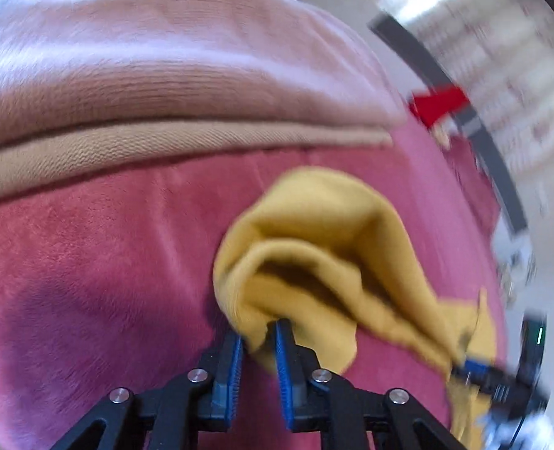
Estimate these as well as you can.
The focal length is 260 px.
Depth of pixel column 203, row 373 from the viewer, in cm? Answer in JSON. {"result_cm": 6.7}
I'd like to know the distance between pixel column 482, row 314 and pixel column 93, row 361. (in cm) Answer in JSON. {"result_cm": 37.0}
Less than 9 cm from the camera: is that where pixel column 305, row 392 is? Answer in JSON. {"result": true}
